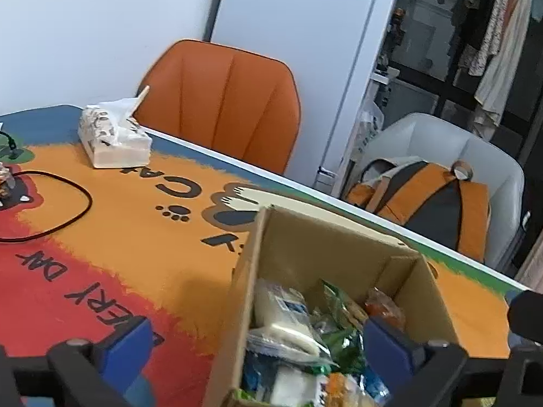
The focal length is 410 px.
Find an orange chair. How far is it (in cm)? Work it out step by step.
Location: (226, 102)
Edges: (147, 70), (299, 125)
Size in pixels = sqrt((299 - 147)^2 + (125 - 70)^2) = 162 px
True size ≈ 46.1 cm
Distance = focal length * true size / size in pixels = 410 * 46.1 / 162 = 116.7 cm
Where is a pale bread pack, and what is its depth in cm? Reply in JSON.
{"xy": [280, 315], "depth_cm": 27.6}
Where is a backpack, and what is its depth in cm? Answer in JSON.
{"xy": [427, 194], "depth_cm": 91.4}
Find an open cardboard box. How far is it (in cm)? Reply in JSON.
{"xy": [275, 244], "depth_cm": 35.9}
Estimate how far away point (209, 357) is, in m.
0.32
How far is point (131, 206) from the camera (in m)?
0.49
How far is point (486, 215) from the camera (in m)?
0.86
